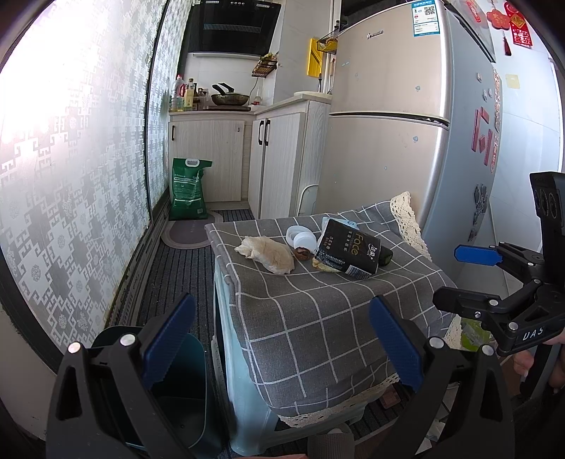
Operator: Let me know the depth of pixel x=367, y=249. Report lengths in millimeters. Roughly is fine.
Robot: About 241 millimetres
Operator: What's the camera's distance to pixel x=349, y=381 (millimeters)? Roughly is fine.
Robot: About 182 millimetres
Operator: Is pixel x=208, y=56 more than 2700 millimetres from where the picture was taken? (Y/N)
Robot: N
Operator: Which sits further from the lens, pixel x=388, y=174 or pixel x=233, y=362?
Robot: Pixel x=388, y=174
